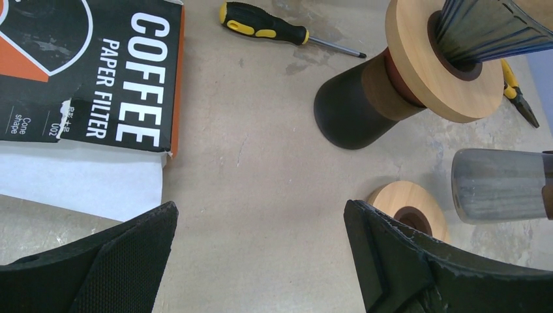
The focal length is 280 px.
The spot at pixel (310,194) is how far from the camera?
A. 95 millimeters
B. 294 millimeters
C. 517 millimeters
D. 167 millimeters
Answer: B
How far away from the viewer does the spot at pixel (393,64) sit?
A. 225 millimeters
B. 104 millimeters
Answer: A
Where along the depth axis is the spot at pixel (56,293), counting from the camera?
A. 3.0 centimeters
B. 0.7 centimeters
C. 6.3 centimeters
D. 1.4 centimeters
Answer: C
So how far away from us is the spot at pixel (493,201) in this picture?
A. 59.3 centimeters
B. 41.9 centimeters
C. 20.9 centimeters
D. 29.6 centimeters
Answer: D
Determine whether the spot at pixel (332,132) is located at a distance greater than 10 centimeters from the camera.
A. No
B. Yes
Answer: B
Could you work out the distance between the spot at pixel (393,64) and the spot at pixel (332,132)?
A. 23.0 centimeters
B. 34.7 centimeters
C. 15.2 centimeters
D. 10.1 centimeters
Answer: D
